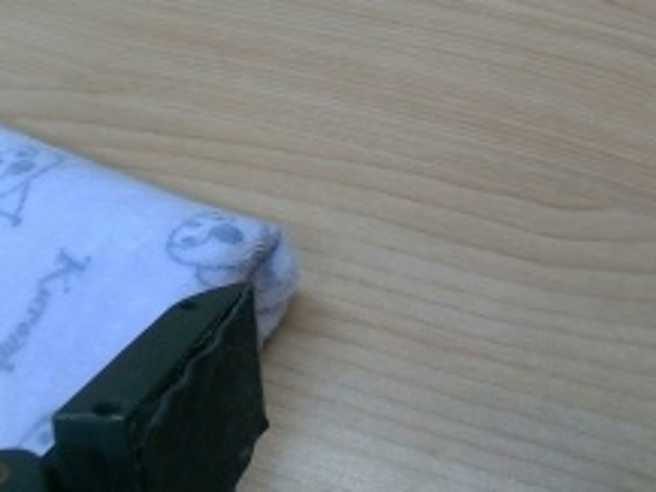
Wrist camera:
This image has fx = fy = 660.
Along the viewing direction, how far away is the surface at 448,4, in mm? 225 mm
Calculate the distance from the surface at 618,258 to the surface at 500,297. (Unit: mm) 31 mm
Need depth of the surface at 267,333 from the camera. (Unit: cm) 15.2 cm
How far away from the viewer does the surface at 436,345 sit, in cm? 14.9 cm
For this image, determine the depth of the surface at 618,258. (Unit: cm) 15.2 cm
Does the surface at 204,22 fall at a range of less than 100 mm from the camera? no
